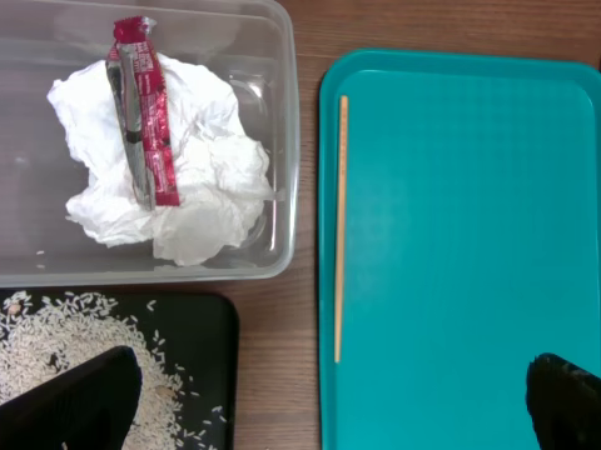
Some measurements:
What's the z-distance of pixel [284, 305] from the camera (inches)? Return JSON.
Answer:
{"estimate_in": 14.5}
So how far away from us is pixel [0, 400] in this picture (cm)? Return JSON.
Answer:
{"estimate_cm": 34.5}
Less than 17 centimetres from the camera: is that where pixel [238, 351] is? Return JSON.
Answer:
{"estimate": false}
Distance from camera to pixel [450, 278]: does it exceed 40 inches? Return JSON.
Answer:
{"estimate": false}
